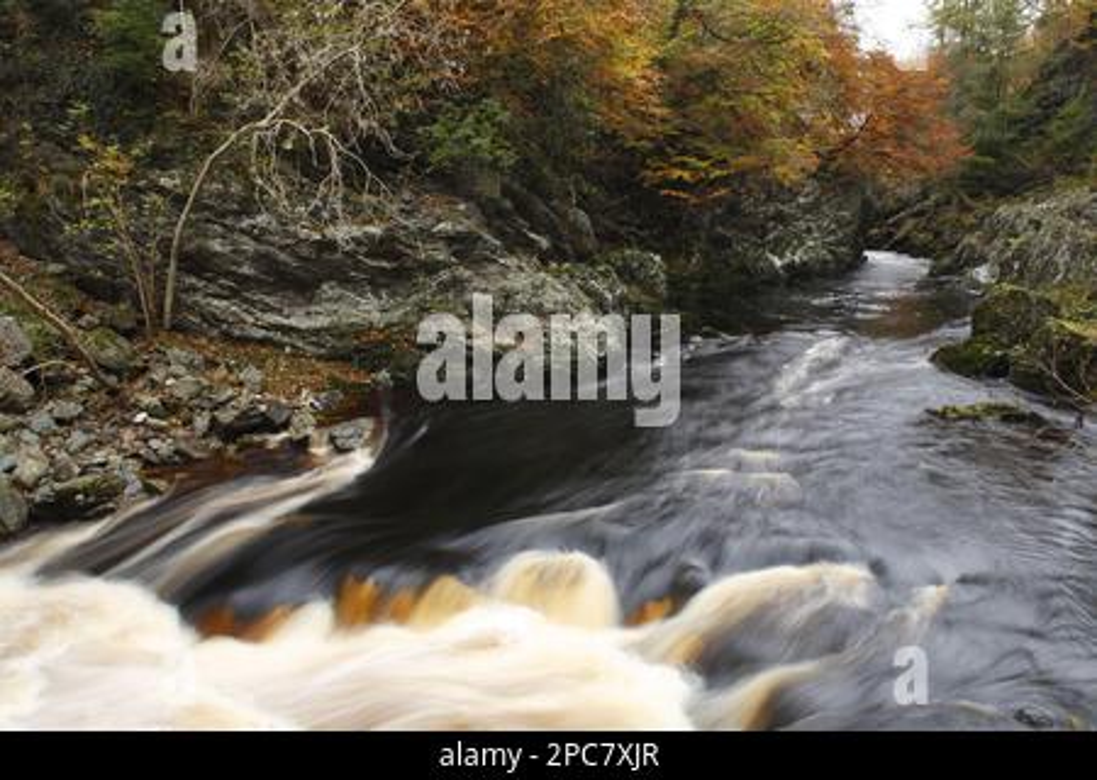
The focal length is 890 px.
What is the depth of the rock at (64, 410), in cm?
854.7
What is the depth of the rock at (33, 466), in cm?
773.0
